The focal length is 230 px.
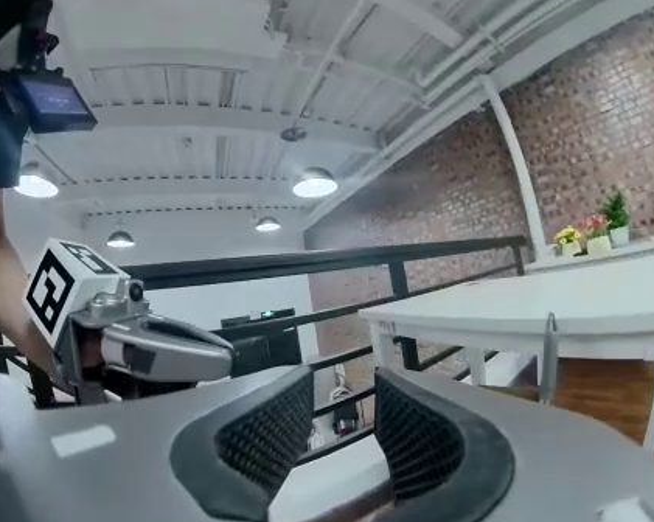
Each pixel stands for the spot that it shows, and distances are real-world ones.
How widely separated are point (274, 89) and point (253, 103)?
309 millimetres

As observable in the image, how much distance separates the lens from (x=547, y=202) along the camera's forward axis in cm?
139.0

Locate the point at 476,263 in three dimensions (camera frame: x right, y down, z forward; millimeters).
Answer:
(1483, 28, 2074)

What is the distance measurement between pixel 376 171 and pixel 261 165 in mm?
1919

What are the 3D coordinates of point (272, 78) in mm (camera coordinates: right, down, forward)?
(-583, -1843, 2005)

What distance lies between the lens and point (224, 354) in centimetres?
17.7

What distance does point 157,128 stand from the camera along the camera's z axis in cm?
194.9

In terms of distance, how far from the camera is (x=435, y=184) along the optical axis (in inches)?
95.24

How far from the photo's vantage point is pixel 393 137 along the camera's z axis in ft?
9.740

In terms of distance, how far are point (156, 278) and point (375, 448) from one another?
1.031 metres

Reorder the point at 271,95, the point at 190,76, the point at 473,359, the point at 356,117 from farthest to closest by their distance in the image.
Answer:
the point at 356,117 → the point at 271,95 → the point at 190,76 → the point at 473,359

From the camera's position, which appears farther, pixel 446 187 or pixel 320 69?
pixel 446 187

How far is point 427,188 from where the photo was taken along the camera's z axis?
2529 millimetres

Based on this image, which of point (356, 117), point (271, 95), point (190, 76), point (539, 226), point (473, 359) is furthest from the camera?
point (356, 117)

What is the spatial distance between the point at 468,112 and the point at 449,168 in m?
0.622

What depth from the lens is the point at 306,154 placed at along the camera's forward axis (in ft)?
11.727

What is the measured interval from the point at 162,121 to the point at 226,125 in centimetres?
67.1

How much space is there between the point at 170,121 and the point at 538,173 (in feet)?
11.383

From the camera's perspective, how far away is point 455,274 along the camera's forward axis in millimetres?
2299

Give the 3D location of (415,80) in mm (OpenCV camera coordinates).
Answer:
(869, -1847, 1919)

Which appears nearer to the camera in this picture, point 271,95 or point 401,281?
point 401,281

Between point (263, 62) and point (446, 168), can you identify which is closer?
point (263, 62)

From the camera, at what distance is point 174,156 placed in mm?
3007
